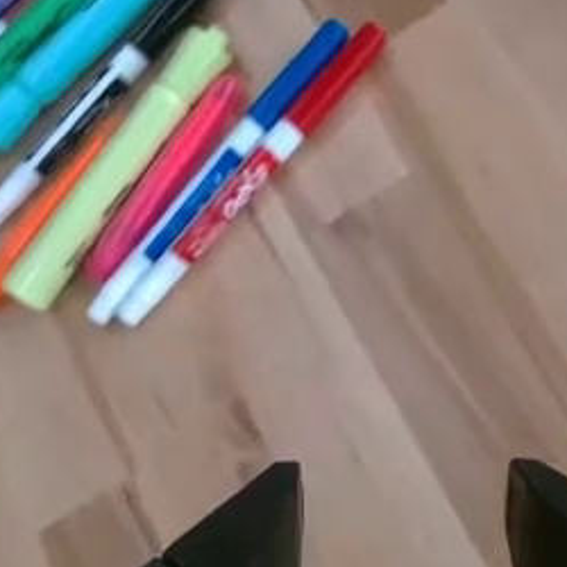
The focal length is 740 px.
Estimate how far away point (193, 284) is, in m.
0.269
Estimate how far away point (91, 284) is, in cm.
27.9
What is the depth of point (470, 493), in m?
0.233
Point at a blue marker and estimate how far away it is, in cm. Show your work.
Location: (332, 35)
Edges: (90, 319), (341, 24)
Apparent span = √((341 − 90)² + (319 − 24)²) = 387 px
Physical span ≈ 14.0 cm
Depth = focal length × physical span ÷ apparent span = 740 × 14.0 ÷ 387 = 26.8 cm
